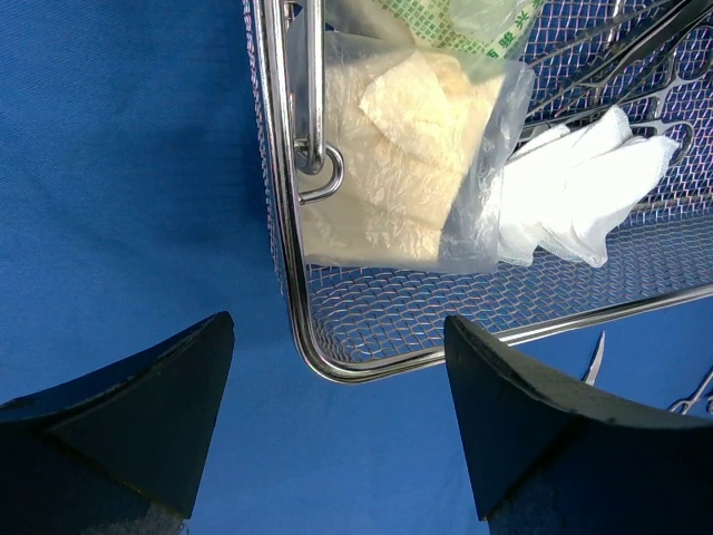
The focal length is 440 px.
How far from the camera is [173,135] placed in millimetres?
160

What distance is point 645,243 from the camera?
241 mm

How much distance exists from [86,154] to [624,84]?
0.24 metres

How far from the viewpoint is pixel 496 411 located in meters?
0.10

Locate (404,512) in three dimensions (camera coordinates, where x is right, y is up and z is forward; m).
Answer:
(0.038, -0.179, 0.325)

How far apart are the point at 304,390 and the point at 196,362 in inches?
5.15

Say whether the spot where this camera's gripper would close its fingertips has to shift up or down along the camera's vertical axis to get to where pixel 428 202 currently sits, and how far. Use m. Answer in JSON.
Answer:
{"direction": "up", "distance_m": 0.045}

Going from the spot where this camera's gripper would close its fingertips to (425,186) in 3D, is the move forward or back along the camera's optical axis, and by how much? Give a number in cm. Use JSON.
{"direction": "forward", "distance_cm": 2.2}

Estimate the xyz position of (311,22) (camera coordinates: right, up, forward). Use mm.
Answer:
(-10, 57, 100)

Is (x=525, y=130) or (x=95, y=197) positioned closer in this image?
(x=95, y=197)

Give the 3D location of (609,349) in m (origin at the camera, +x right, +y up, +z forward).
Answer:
(0.187, -0.056, 0.318)

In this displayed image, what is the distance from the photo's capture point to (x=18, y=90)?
5.48 inches

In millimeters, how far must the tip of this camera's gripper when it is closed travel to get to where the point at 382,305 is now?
42

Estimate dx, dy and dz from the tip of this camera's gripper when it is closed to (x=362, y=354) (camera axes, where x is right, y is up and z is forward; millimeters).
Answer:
(8, -12, 8)

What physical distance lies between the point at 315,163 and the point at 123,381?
0.230 feet

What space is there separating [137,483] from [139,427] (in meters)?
0.01

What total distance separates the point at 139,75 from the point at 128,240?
0.201 feet

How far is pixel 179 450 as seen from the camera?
10.4 centimetres

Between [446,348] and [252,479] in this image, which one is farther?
[252,479]

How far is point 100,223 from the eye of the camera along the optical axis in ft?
0.54

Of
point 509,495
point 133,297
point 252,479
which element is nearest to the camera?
point 509,495

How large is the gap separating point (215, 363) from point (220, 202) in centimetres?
7.4

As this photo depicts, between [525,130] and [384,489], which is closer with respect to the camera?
[525,130]

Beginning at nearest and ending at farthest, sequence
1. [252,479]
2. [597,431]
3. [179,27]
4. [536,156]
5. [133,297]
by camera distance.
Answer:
[597,431], [179,27], [133,297], [536,156], [252,479]

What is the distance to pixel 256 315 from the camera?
0.678 ft

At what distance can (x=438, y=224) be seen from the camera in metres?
0.18

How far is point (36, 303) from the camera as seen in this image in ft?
0.56
